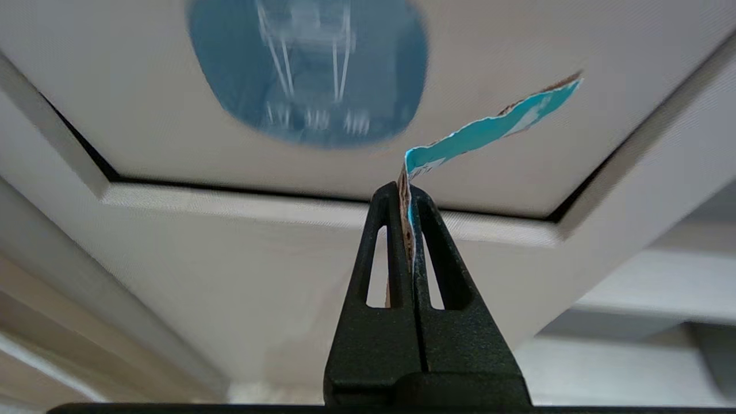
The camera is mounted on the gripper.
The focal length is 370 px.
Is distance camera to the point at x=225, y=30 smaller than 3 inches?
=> no
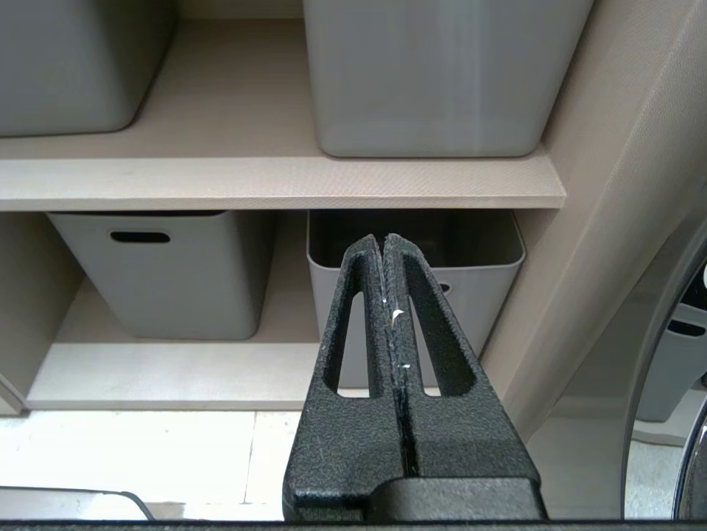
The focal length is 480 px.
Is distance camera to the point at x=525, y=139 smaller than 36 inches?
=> yes
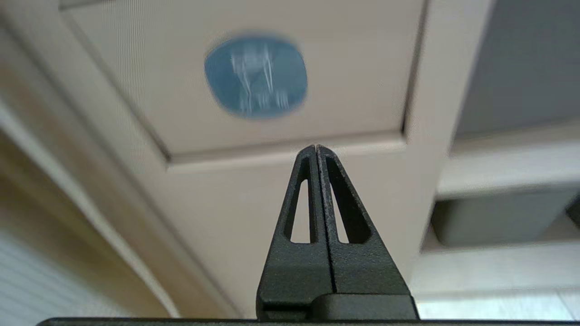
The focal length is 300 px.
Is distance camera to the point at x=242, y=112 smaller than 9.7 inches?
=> no
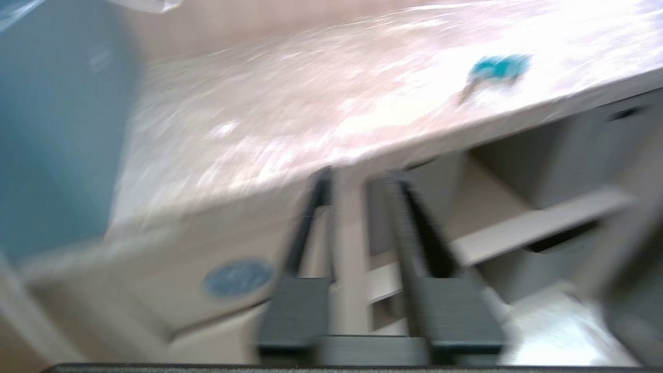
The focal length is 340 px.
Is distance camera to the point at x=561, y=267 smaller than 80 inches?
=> yes
